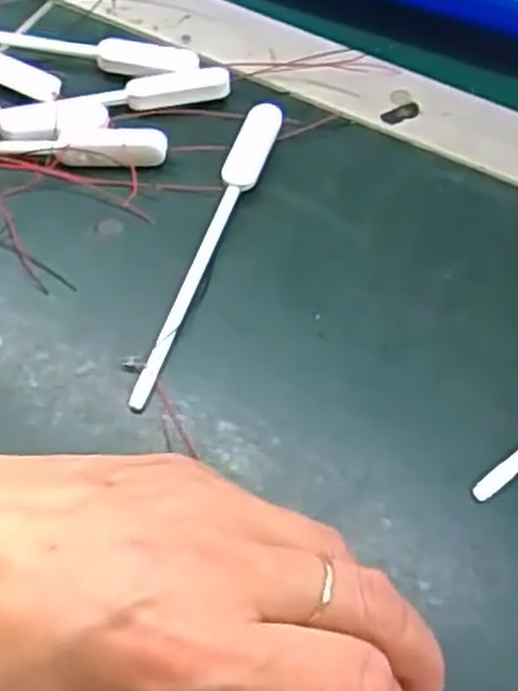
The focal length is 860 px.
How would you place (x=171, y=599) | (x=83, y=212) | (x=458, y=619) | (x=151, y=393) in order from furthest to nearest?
(x=83, y=212), (x=151, y=393), (x=458, y=619), (x=171, y=599)

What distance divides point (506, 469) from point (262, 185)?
0.148m

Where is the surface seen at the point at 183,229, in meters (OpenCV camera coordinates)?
(-0.030, -0.047, 0.344)

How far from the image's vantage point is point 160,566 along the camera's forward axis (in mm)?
202

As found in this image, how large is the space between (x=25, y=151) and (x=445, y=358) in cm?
19.1

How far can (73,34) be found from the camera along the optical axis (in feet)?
1.262

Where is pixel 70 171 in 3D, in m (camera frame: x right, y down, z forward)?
(-0.080, -0.074, 0.359)

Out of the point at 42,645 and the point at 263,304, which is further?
the point at 263,304

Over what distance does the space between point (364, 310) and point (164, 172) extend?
0.342 ft

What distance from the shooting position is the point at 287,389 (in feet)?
1.039

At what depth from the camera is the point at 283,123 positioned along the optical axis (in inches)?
14.47

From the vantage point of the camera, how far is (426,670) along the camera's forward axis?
0.233m

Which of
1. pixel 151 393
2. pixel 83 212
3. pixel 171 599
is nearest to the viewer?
pixel 171 599

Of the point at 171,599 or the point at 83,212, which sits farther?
the point at 83,212

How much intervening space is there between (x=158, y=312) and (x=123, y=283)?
0.020 metres

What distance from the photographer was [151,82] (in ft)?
1.231

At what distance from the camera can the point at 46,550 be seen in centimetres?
20.8

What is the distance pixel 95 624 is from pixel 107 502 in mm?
31

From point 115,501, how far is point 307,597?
5.2 cm

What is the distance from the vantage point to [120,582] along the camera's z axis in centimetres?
20.1

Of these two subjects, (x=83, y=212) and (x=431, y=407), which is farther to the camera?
(x=83, y=212)

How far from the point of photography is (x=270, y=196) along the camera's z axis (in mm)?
354

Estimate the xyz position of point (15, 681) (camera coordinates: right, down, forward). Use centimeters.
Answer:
(-5.4, 7.4, 20.1)
